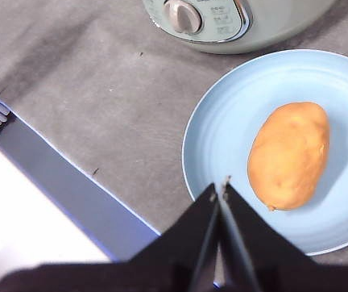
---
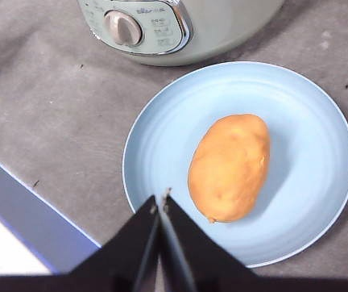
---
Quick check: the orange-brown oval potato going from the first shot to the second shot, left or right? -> left
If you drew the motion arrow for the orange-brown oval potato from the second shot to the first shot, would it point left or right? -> right
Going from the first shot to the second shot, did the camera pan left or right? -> right
